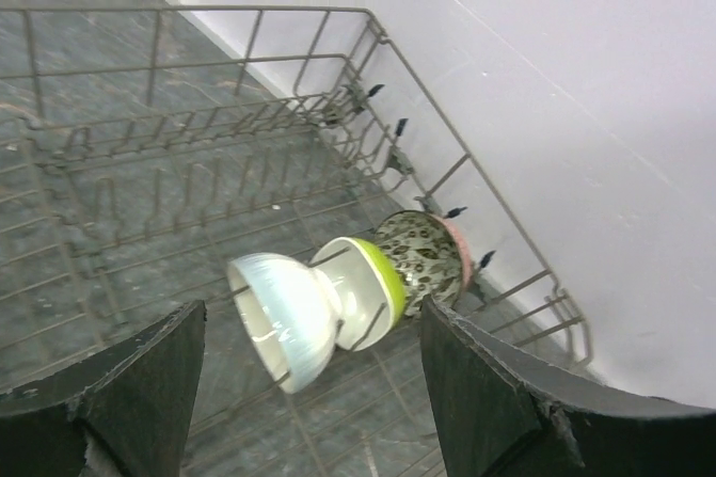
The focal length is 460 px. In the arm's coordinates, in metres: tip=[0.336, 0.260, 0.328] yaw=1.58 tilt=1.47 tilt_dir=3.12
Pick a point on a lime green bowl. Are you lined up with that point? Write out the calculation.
Lime green bowl: pixel (370, 280)
Spot straight below the gripper: (187, 462)
Offset right in the image ≈ 0.123 m
Offset up in the image ≈ 0.142 m
Image right, in the arm's axes = (cos(yaw), sin(yaw)) = (cos(1.58), sin(1.58)) = (-0.009, 1.000)
Image up, in the arm's axes = (-sin(yaw), cos(yaw)) = (-1.000, -0.009)
Move = offset right × image right + offset up × image up = 0.123 × (-0.009, 1.000) + 0.142 × (-1.000, -0.009) = (-0.143, 0.122) m
Goal = tip + move = (0.336, 0.260) + (-0.143, 0.122) = (0.193, 0.382) m
Length of the move = √((-0.143)² + 0.122²) = 0.188 m
Lined up (within 0.02 m)? 0.188 ≥ 0.02, so no
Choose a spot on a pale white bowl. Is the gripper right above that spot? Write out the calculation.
Pale white bowl: pixel (277, 304)
Spot straight below the gripper: (187, 462)
Offset right in the image ≈ 0.032 m
Offset up in the image ≈ 0.087 m
Image right, in the arm's axes = (cos(yaw), sin(yaw)) = (cos(1.58), sin(1.58)) = (-0.009, 1.000)
Image up, in the arm's axes = (-sin(yaw), cos(yaw)) = (-1.000, -0.009)
Move = offset right × image right + offset up × image up = 0.032 × (-0.009, 1.000) + 0.087 × (-1.000, -0.009) = (-0.087, 0.031) m
Goal = tip + move = (0.336, 0.260) + (-0.087, 0.031) = (0.249, 0.291) m
Length of the move = √((-0.087)² + 0.031²) = 0.092 m
Lined up (within 0.02 m)? 0.092 ≥ 0.02, so no
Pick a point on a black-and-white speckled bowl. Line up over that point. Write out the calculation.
Black-and-white speckled bowl: pixel (422, 256)
Spot straight below the gripper: (187, 462)
Offset right in the image ≈ 0.187 m
Offset up in the image ≈ 0.185 m
Image right, in the arm's axes = (cos(yaw), sin(yaw)) = (cos(1.58), sin(1.58)) = (-0.009, 1.000)
Image up, in the arm's axes = (-sin(yaw), cos(yaw)) = (-1.000, -0.009)
Move = offset right × image right + offset up × image up = 0.187 × (-0.009, 1.000) + 0.185 × (-1.000, -0.009) = (-0.187, 0.185) m
Goal = tip + move = (0.336, 0.260) + (-0.187, 0.185) = (0.149, 0.445) m
Length of the move = √((-0.187)² + 0.185²) = 0.263 m
Lined up before moving (within 0.02 m)? 0.263 ≥ 0.02, so no
